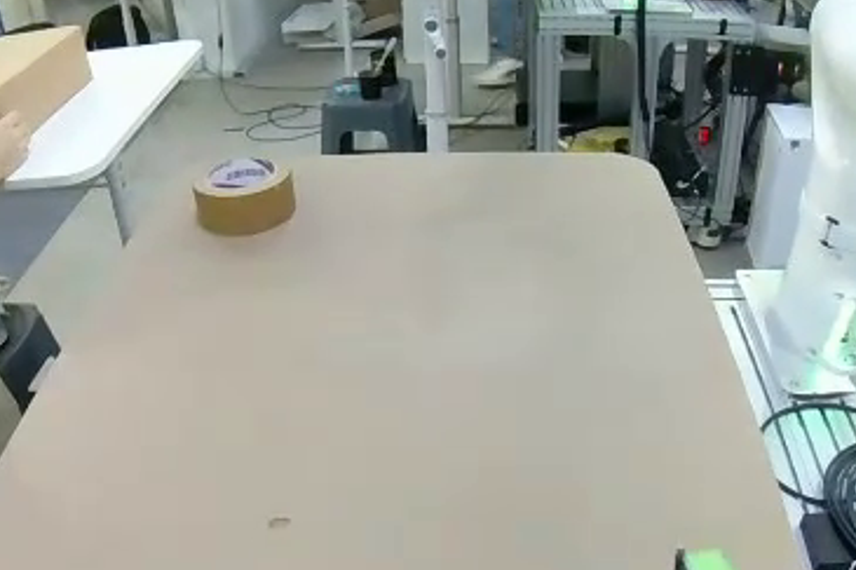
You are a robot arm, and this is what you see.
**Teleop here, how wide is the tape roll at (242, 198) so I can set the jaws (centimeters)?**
10.6 cm.

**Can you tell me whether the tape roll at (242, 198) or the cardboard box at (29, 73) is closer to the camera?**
The tape roll.

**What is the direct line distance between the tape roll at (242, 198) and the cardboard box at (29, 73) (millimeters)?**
610 mm.

